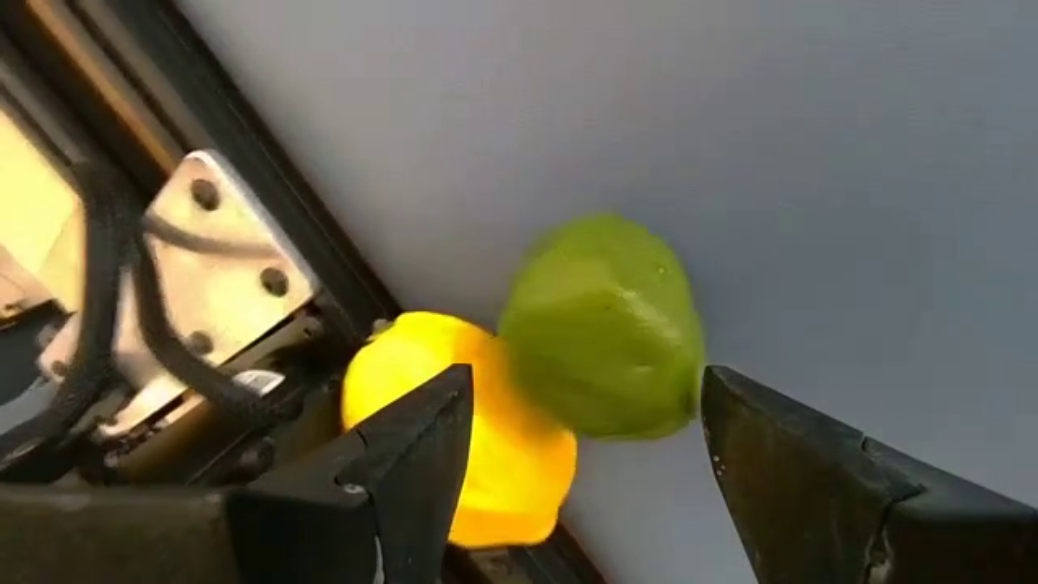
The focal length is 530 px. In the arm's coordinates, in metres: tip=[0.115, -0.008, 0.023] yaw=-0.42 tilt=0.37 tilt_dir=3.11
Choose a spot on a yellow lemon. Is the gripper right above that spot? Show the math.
Yellow lemon: pixel (521, 466)
Where the gripper would land: (573, 386)
Error right in the image: about -0.011 m
Error up in the image: about -0.026 m
Image right, in the arm's axes = (cos(yaw), sin(yaw)) = (cos(-0.42), sin(-0.42)) = (0.913, -0.408)
Image up, in the arm's axes = (-sin(yaw), cos(yaw)) = (0.408, 0.913)
Move = error right * image right + error up * image up = -0.011 * (0.913, -0.408) + (-0.026) * (0.408, 0.913) = (-0.021, -0.019) m
Goal = tip + move = (0.115, -0.008) + (-0.021, -0.019) = (0.094, -0.027) m
Distance to move = sqrt((-0.021)^2 + (-0.019)^2) = 0.028 m
Lined up (within 0.02 m)? 0.028 >= 0.02, so no
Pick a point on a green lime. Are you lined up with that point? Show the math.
Green lime: pixel (604, 330)
Where the gripper would land: (573, 386)
Error right in the image: about 0.006 m
Error up in the image: about 0.015 m
Image right, in the arm's axes = (cos(yaw), sin(yaw)) = (cos(-0.42), sin(-0.42)) = (0.913, -0.408)
Image up, in the arm's axes = (-sin(yaw), cos(yaw)) = (0.408, 0.913)
Move = error right * image right + error up * image up = 0.006 * (0.913, -0.408) + 0.015 * (0.408, 0.913) = (0.012, 0.011) m
Goal = tip + move = (0.115, -0.008) + (0.012, 0.011) = (0.127, 0.003) m
Distance to move = sqrt(0.012^2 + 0.011^2) = 0.016 m
Lined up (within 0.02 m)? 0.016 < 0.02, so yes
